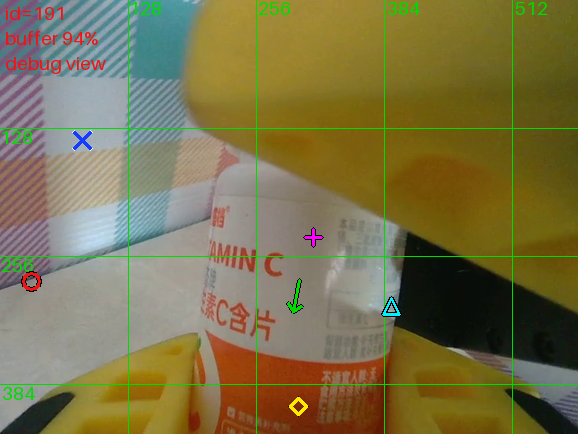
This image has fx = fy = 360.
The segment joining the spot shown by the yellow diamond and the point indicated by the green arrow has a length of 1.7 cm.
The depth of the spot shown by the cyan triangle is 7.5 cm.
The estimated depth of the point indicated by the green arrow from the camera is 6.5 cm.
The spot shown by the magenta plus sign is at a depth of 6.6 cm.
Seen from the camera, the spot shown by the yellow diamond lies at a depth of 6.5 cm.
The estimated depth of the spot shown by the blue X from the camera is 39.7 cm.
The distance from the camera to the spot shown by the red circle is 43.9 cm.
